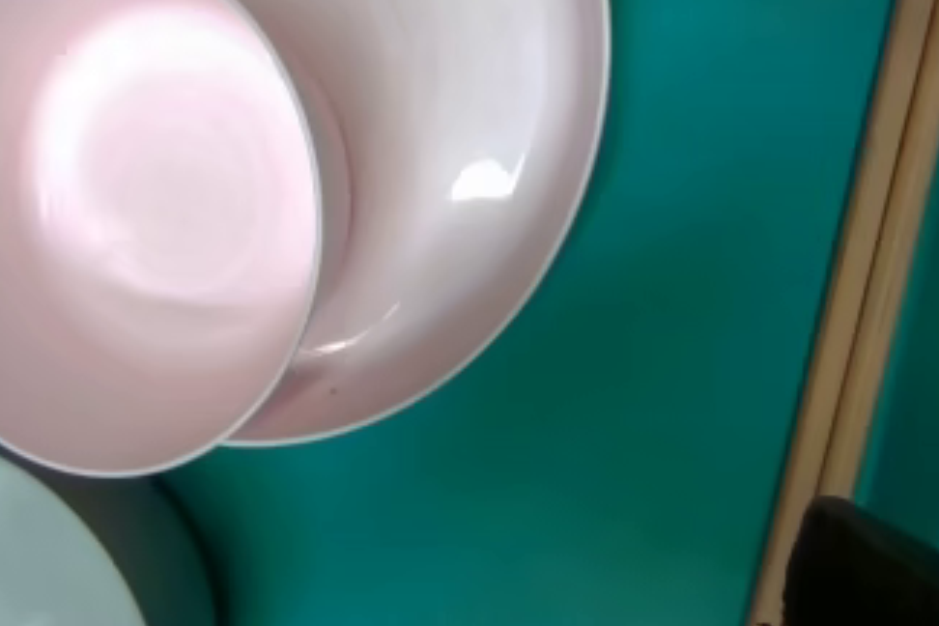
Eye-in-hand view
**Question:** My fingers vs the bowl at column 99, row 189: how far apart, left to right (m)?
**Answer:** That's 0.067 m to the left.

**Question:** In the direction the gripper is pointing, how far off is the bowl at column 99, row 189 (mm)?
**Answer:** Around 167 mm to go.

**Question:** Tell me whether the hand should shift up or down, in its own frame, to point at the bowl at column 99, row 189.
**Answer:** It's down in the gripper's frame.

